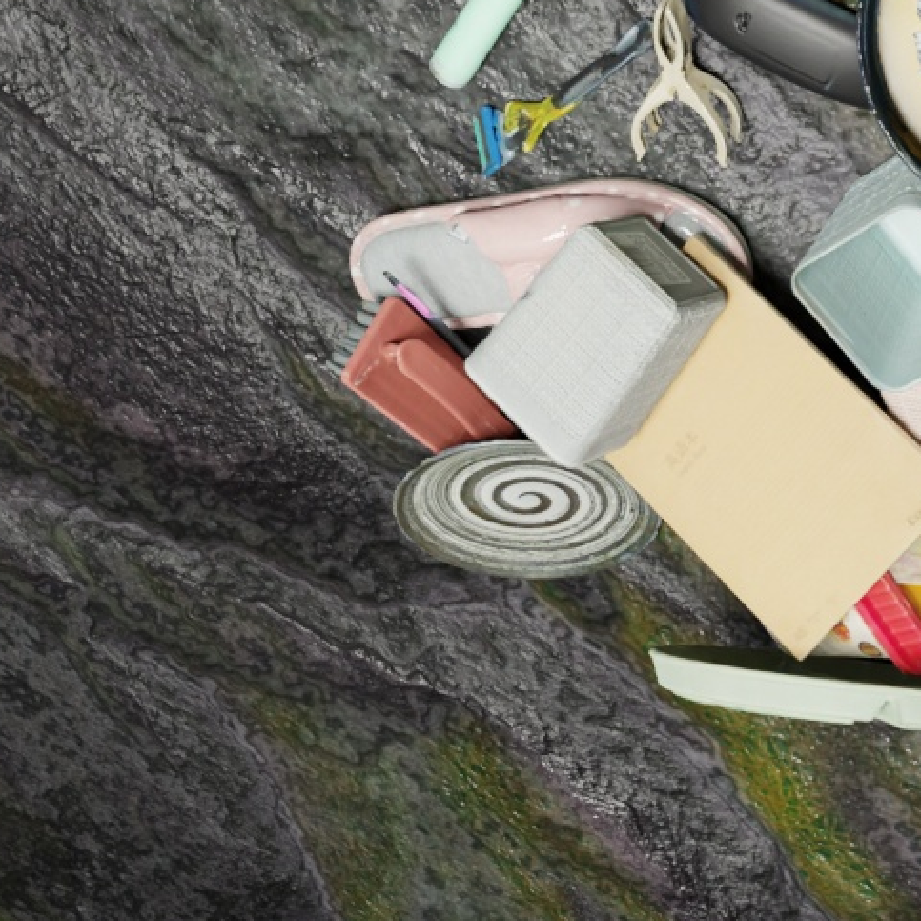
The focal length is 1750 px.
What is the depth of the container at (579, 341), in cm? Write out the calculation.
Edges: (678, 244), (522, 431)
Physical size across the view ~ 13.8 cm
Size in pixels = sqrt((678 - 522)**2 + (431 - 244)**2) = 244 px
Distance = focal length * physical size / size in pixels = 1750 * 13.8 / 244 = 99.0 cm
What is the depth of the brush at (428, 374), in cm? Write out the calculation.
Edges: (370, 321), (515, 434)
Physical size across the view ~ 11.9 cm
Size in pixels = sqrt((515 - 370)**2 + (434 - 321)**2) = 184 px
Distance = focal length * physical size / size in pixels = 1750 * 11.9 / 184 = 113.2 cm
